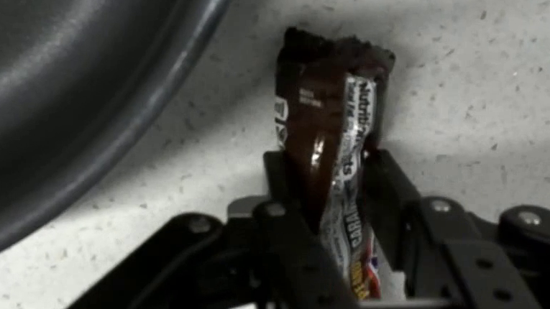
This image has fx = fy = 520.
Input: Find the distance between the brown bar @ [326, 125] and the camera. Report lengths in centimetres.
Output: 14.8 cm.
Input: Which is farther from the spot the photo was taken from, the spot at pixel [360, 149] or the spot at pixel [178, 259]?
Output: The spot at pixel [360, 149].
Input: From the camera, how far is the spot at pixel [491, 246]? Report lengths in centimetres.
Output: 10.6 cm.
